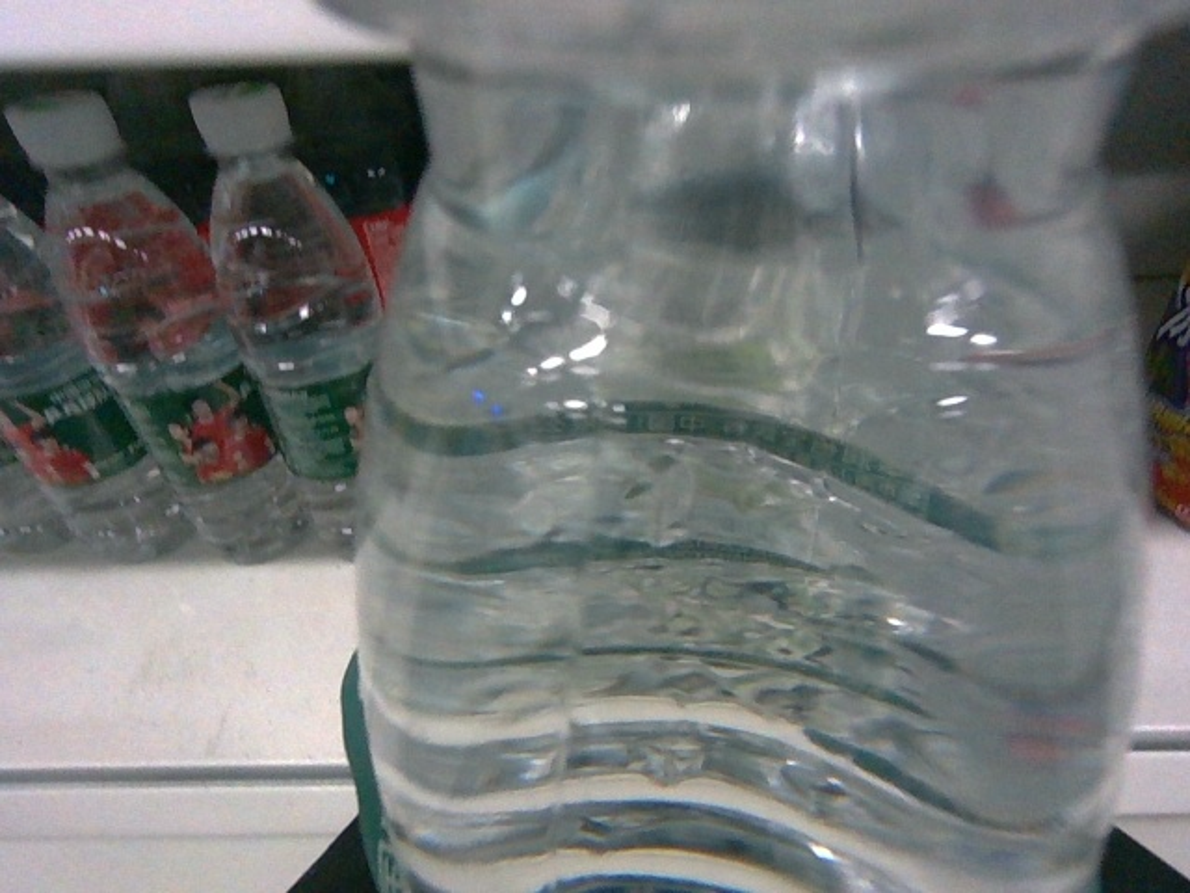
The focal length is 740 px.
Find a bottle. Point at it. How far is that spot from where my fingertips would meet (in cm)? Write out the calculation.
Where the fingertips would meet: at (674, 631), depth ≈ 10.1 cm
Bottle: at (134, 274), depth ≈ 28.7 cm
Ahead = object depth - fingertip depth = 28.7 - 10.1 = 18.6 cm
Right of the fingertips ≈ -19.4 cm
Down from the fingertips ≈ -9.7 cm
Total distance = √(ahead² + right² + down²) = √(18.6² + (-19.4)² + (-9.7)²) = 28.6 cm
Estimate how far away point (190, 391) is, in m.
0.31
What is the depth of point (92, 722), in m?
0.32
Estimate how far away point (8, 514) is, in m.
0.38
